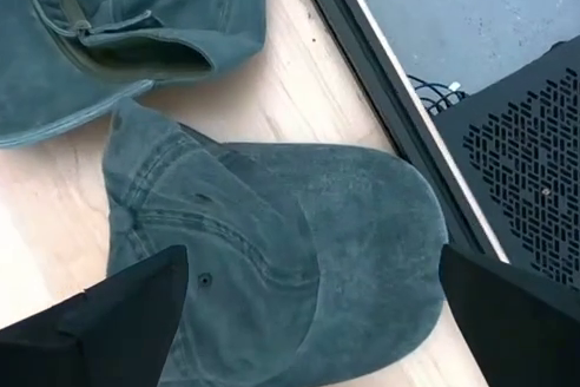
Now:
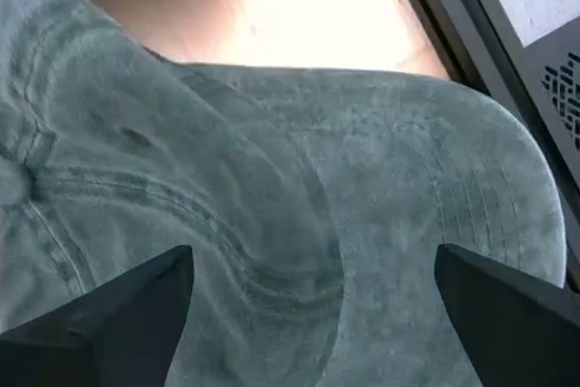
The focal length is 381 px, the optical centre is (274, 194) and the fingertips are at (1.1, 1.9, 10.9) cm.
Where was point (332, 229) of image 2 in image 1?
[312, 247]
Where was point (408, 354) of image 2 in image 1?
[359, 319]
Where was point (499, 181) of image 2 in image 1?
[410, 218]
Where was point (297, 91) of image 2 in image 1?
[294, 163]
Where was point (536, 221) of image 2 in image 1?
[431, 241]
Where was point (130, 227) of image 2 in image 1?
[191, 244]
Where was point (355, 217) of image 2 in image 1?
[326, 240]
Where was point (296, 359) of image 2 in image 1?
[293, 318]
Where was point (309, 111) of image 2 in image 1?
[301, 177]
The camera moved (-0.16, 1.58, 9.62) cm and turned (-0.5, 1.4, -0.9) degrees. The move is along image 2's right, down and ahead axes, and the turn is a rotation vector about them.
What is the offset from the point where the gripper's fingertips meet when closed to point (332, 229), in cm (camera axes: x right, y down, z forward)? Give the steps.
Same point in image 1: (312, 247)
Lens distortion: small
Without the rotation = (312, 247) rotated by (0.5, -1.4, 0.9) degrees = (302, 244)
Shift in x = 302 - 332 = -30 px
Pixels from centre = 302 - 274 = 28 px
Depth = (focal length * move right - pixels from centre * move ahead) / shift = (381 * (-0.16) - 28 * 9.62) / (-30) = (-60.96 - 269.36) / (-30) = -330.32 / (-30) = 11.0 cm
Right of the camera = (x - centre x) * depth / focal length = (332 - 274) * 11.0 / 381 = 1.7 cm
Down from the camera = (y - centre y) * depth / focal length = (229 - 194) * 11.0 / 381 = 1.0 cm
From the fingertips = (right, down, depth) - fingertips = (1.7, 1.0, 11.0) - (1.1, 1.9, 10.9) = (0.6, -0.9, 0.1) cm
Is that point where the fingertips would close? yes
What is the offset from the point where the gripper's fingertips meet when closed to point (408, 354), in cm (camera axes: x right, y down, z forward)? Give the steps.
Same point in image 1: (359, 319)
Lens distortion: small
Without the rotation = (359, 319) rotated by (0.5, -1.4, 0.9) degrees = (347, 316)
Shift in x = 347 - 408 = -61 px
Pixels from centre = 347 - 274 = 73 px
Depth = (focal length * move right - pixels from centre * move ahead) / shift = (381 * (-0.16) - 73 * 9.62) / (-61) = (-60.96 - 702.26) / (-61) = -763.22 / (-61) = 12.5 cm
Right of the camera = (x - centre x) * depth / focal length = (408 - 274) * 12.5 / 381 = 4.4 cm
Down from the camera = (y - centre y) * depth / focal length = (354 - 194) * 12.5 / 381 = 5.2 cm
From the fingertips = (right, down, depth) - fingertips = (4.4, 5.2, 12.5) - (1.1, 1.9, 10.9) = (3.3, 3.3, 1.6) cm
Is that point where the fingertips would close? no
